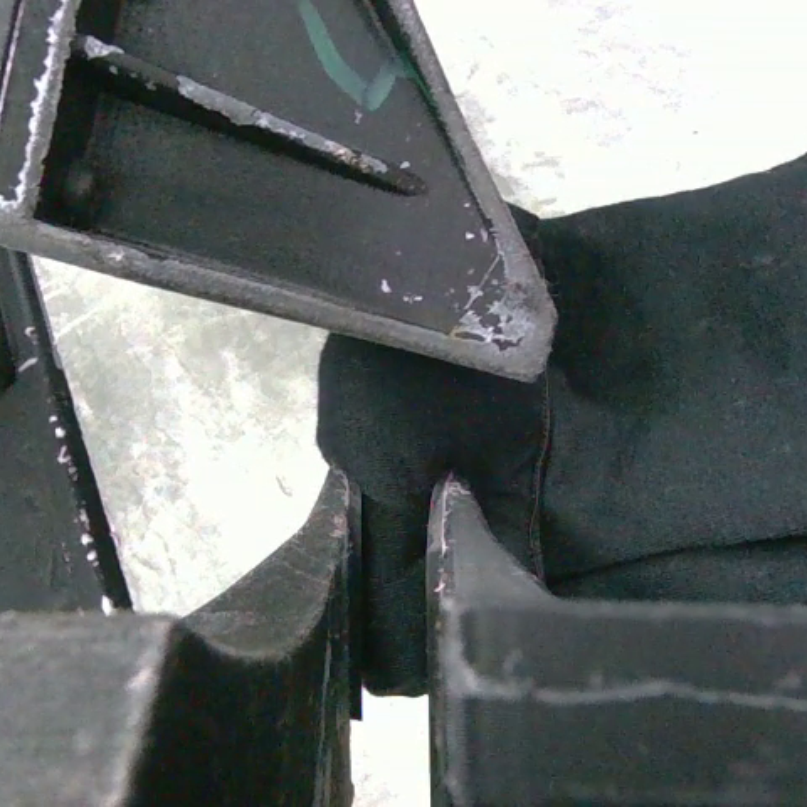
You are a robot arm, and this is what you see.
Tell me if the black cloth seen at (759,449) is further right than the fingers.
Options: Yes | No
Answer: Yes
